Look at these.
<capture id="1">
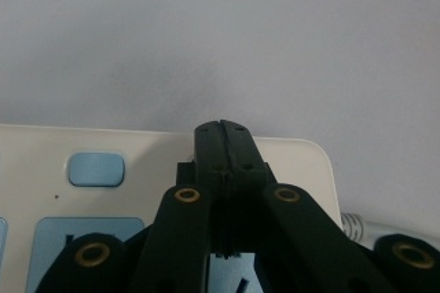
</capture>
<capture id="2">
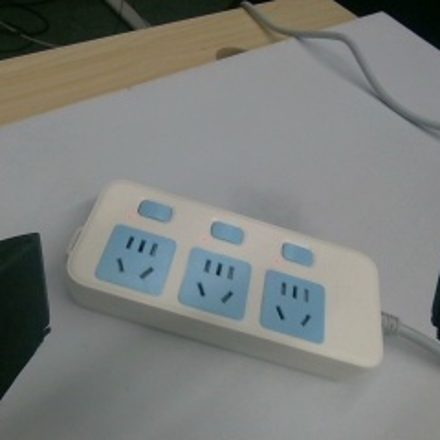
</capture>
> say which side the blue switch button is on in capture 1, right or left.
Left.
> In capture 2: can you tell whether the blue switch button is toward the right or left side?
Right.
